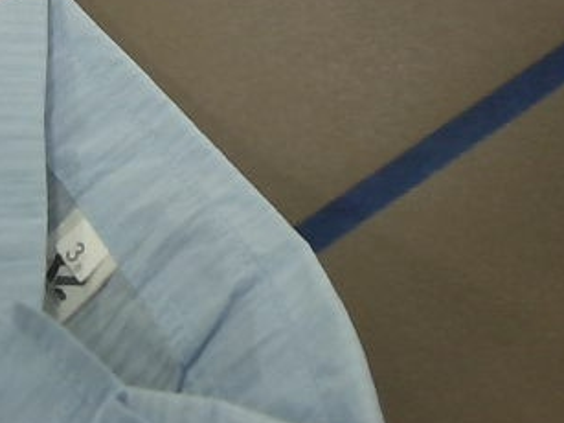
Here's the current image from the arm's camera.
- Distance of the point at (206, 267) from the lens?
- 21.5 centimeters
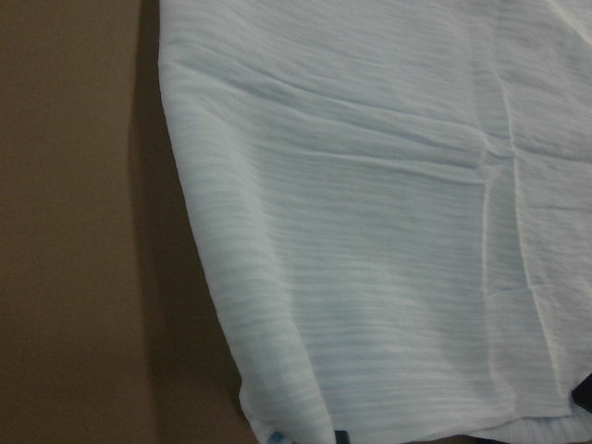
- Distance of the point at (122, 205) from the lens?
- 17.0 centimeters
